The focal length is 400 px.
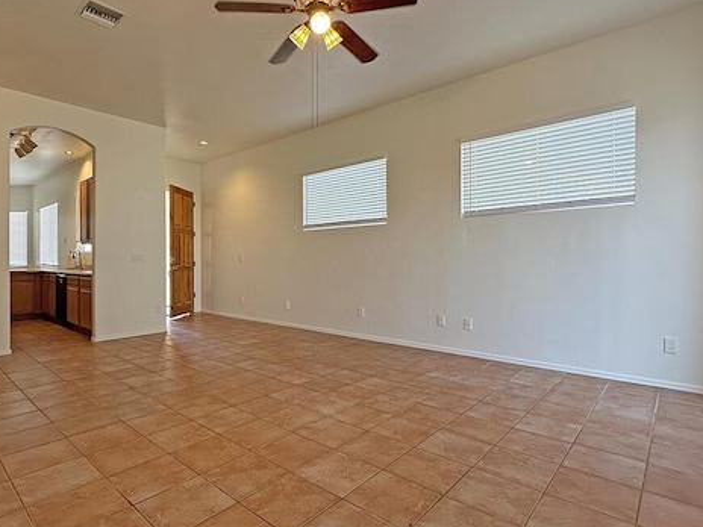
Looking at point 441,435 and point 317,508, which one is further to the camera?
point 441,435

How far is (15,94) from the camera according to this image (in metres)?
4.19

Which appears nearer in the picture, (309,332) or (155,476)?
(155,476)

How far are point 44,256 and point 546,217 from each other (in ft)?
30.9

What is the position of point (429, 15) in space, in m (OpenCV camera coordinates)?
(0.58, -1.92, 3.23)

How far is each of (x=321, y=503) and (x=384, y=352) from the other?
2.97 metres

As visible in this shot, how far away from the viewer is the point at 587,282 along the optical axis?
380 centimetres

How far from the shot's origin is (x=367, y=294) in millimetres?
5347

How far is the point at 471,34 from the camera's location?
3536 millimetres

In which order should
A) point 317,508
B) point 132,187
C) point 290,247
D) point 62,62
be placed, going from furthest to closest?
point 290,247 → point 132,187 → point 62,62 → point 317,508

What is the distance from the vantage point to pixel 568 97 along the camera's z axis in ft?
12.7

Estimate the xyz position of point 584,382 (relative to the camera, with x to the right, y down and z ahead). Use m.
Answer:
(1.96, 1.02, 3.60)

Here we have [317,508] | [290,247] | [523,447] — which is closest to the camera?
[317,508]

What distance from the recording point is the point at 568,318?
12.8ft

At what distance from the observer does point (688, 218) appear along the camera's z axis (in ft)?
11.1

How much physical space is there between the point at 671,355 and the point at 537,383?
1.03 m

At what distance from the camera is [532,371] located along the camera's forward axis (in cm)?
391

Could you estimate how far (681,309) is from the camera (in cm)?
341

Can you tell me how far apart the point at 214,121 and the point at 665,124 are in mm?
4895

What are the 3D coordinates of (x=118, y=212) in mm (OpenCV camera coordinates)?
(-3107, -670, 5082)

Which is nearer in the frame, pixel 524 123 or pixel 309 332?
pixel 524 123

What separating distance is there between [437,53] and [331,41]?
153cm

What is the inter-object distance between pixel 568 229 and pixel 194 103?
4.31m
